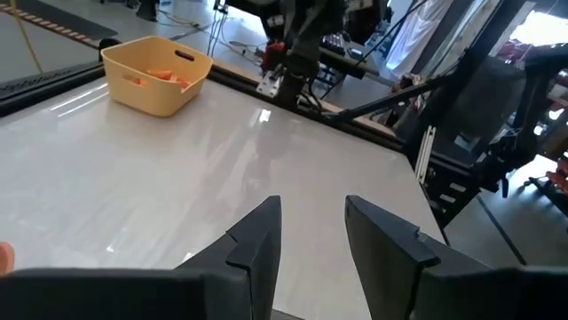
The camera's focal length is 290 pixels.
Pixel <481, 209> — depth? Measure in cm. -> The camera is 279 cm from pixel <481, 209>.
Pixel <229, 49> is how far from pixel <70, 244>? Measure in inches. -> Best guess: 146 in.
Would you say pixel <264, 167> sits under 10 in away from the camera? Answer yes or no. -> No
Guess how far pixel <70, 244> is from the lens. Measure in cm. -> I'd estimate 29 cm.
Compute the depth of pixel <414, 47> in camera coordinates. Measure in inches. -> Its depth is about 180 in.
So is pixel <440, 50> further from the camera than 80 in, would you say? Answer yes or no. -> Yes
